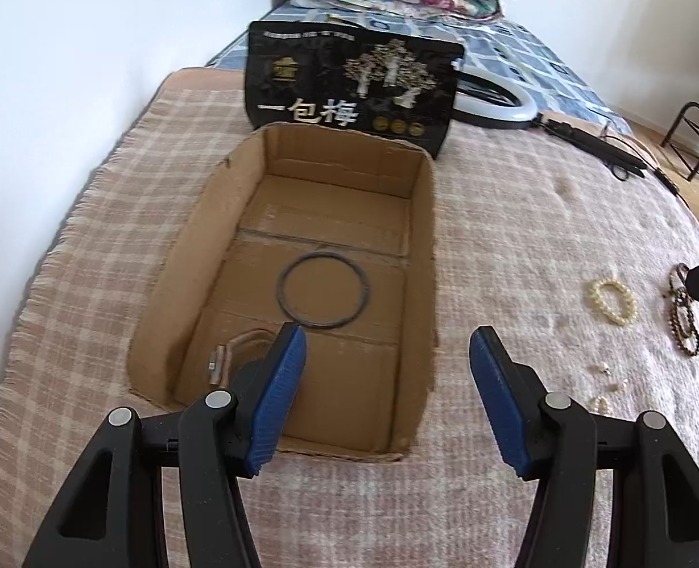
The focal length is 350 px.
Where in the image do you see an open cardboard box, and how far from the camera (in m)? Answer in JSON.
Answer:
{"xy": [424, 253], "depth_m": 0.249}

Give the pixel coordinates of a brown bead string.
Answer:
[682,315]

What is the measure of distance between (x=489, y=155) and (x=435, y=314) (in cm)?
30.2

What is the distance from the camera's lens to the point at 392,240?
0.997 ft

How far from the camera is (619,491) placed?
51 millimetres

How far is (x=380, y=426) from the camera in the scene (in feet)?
0.712

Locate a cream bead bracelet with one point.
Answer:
(613,302)

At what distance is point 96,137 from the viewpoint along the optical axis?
0.323m

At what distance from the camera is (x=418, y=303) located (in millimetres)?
237

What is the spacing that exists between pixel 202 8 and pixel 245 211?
1.650 feet

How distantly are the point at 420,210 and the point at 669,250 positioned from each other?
0.394 m

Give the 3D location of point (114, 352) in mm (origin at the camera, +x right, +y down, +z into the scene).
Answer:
(-185, 59, 228)

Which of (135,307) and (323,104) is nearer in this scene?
(135,307)

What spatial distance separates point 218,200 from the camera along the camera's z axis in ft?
0.866

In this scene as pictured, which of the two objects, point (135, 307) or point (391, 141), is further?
point (391, 141)

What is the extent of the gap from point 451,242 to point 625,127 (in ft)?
2.350

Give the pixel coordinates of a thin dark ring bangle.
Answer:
(322,297)

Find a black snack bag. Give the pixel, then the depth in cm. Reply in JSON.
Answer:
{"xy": [352, 88], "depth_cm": 33.0}

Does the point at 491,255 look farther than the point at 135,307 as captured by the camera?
Yes

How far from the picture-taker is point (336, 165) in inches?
12.67

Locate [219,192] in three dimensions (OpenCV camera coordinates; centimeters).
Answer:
(-10.7, -7.1, 26.3)

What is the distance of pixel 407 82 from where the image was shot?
318 mm
